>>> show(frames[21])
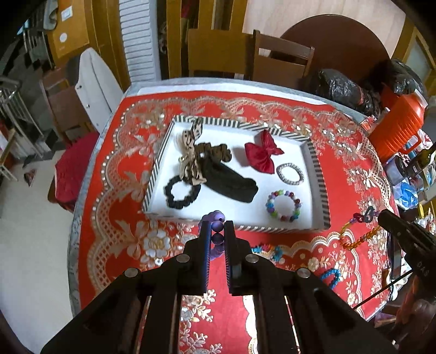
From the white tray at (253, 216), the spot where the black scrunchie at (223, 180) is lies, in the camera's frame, 5 centimeters to the left, 6 centimeters up and 1 centimeter back.
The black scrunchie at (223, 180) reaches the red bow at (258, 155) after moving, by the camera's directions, 7 centimeters to the right, 5 centimeters up and 5 centimeters forward.
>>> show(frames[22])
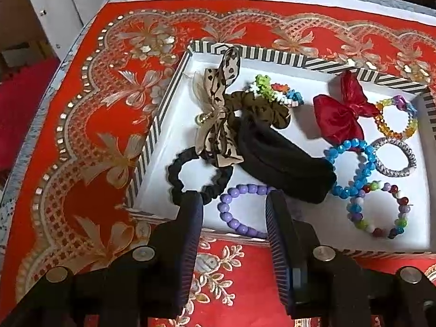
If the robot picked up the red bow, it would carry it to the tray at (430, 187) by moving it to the right in the frame.
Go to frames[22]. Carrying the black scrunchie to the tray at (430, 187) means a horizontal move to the right in the frame.
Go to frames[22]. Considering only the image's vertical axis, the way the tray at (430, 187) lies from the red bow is down.
